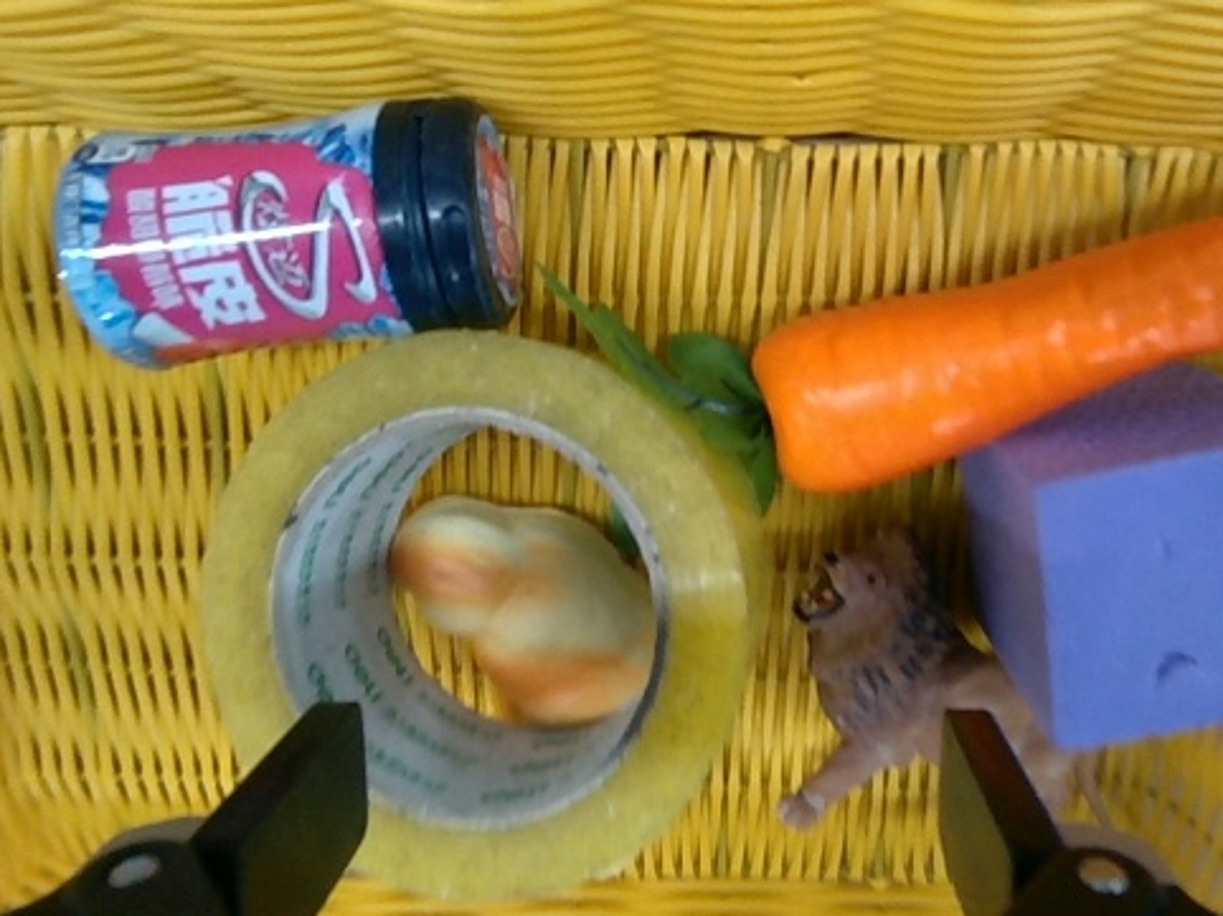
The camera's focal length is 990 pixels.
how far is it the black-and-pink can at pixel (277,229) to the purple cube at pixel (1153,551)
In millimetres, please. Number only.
181
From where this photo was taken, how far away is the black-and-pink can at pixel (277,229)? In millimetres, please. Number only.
182
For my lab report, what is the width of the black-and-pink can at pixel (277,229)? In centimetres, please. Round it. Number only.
4
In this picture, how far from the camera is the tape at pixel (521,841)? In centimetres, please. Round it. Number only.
19
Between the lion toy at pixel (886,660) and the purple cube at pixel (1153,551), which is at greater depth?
lion toy
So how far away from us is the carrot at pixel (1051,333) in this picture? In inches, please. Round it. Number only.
8
